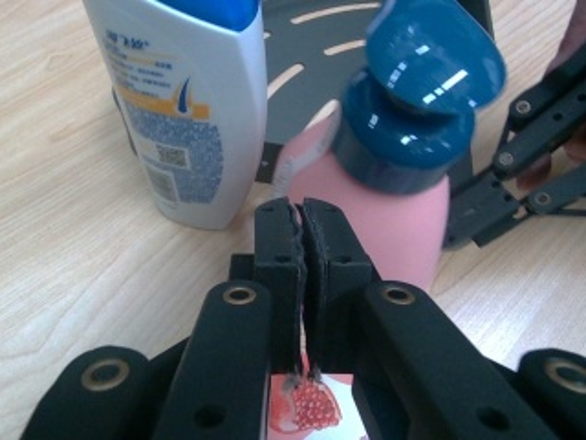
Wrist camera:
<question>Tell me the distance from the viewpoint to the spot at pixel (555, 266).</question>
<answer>24.7cm</answer>
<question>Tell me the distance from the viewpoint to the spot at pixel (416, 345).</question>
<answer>6.1cm</answer>
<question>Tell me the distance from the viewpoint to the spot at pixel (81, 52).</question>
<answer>27.1cm</answer>
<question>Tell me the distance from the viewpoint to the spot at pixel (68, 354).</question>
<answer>18.6cm</answer>
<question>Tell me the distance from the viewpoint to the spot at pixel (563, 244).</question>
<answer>25.4cm</answer>
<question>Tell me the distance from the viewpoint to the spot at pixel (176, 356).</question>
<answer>6.8cm</answer>
